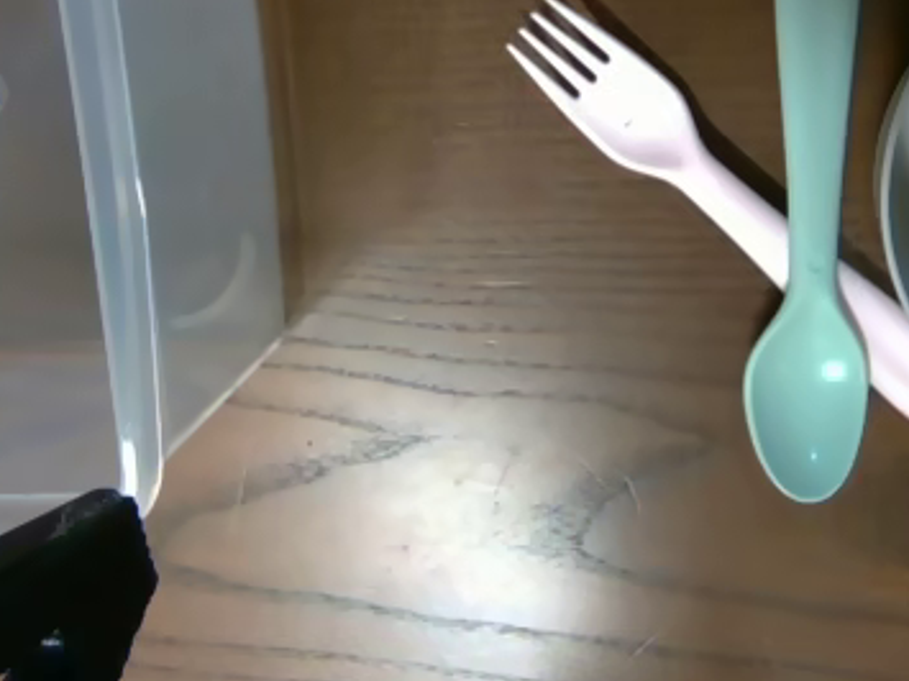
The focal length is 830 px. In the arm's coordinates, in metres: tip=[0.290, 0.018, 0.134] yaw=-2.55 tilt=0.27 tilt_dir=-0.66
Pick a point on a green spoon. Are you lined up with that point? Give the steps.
Green spoon: at (805, 372)
Where the gripper would land: (574, 298)
Offset right in the image ≈ 0.064 m
Offset up in the image ≈ -0.018 m
Image right, in the arm's axes = (cos(yaw), sin(yaw)) = (cos(-2.55), sin(-2.55)) = (-0.830, -0.558)
Image up, in the arm's axes = (-sin(yaw), cos(yaw)) = (0.558, -0.830)
Move = offset right × image right + offset up × image up = 0.064 × (-0.830, -0.558) + (-0.018) × (0.558, -0.830) = (-0.063, -0.021) m
New position = tip + move = (0.290, 0.018) + (-0.063, -0.021) = (0.227, -0.003) m
Length of the move = √((-0.063)² + (-0.021)²) = 0.066 m
Lined up (within 0.02 m)? 0.066 ≥ 0.02, so no
